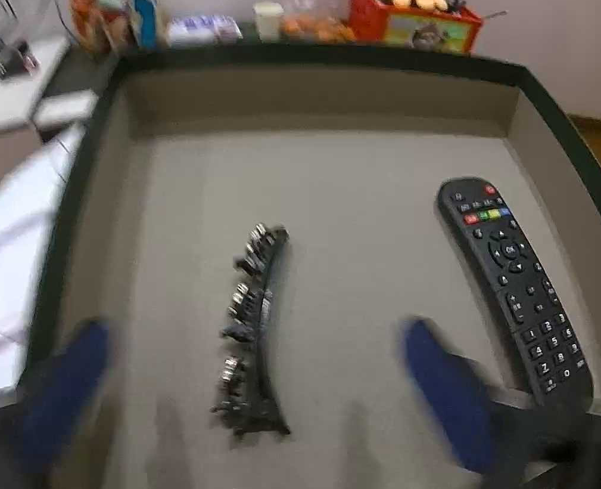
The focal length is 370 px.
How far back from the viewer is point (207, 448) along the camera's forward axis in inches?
5.03

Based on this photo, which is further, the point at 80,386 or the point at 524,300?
the point at 524,300

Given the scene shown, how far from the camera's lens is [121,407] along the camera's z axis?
131mm

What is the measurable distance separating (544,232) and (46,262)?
26.9cm

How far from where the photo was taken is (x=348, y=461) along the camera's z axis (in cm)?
13.0

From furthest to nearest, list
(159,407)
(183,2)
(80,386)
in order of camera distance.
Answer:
(183,2) → (159,407) → (80,386)

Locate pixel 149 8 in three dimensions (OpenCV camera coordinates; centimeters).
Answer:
(-34.5, -56.1, 68.9)

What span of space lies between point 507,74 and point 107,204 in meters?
0.273

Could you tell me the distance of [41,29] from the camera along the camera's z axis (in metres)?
0.728

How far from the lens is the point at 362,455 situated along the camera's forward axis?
0.132 m

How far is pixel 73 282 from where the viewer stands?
0.432ft

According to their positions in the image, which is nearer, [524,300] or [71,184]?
[71,184]

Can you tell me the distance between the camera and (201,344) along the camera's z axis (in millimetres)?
150

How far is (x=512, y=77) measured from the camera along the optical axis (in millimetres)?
214

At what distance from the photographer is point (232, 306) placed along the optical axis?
147 mm

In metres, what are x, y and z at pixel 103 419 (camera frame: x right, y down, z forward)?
(-0.080, 0.076, 0.126)

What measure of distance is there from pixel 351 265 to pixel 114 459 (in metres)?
0.140

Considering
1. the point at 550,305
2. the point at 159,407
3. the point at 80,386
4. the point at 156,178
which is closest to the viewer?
the point at 80,386

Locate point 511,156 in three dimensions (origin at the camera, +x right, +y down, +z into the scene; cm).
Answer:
(15.9, -6.1, 23.4)

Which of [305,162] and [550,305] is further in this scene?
[305,162]

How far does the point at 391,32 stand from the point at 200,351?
898 millimetres

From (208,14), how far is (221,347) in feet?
3.316

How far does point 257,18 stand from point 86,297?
904mm
